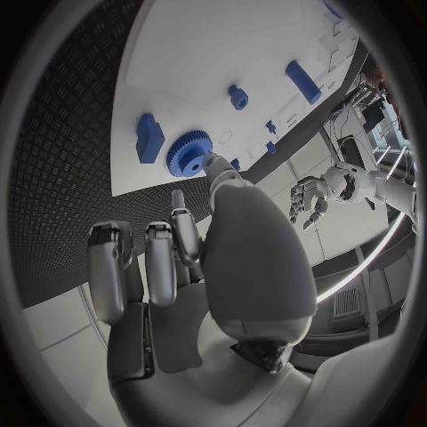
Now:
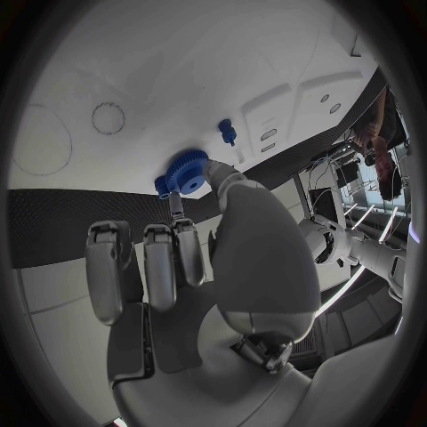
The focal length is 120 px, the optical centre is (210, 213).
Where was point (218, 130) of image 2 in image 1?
[265, 126]
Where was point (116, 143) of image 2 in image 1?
[222, 146]
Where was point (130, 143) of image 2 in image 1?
[228, 145]
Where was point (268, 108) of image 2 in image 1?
[289, 108]
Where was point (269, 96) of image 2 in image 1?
[289, 103]
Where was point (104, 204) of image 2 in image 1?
[194, 187]
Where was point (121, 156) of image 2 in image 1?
[221, 152]
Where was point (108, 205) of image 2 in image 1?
[196, 187]
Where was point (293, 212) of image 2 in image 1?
[325, 164]
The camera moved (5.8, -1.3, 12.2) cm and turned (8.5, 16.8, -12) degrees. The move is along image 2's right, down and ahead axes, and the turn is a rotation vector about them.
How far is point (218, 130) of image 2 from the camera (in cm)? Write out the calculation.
Same point in image 1: (265, 126)
Lens distortion: too large to triangulate
Depth ≈ 11.8 cm
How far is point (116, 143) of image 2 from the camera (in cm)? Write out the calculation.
Same point in image 1: (222, 146)
Lens distortion: too large to triangulate
Depth ≈ 7.6 cm
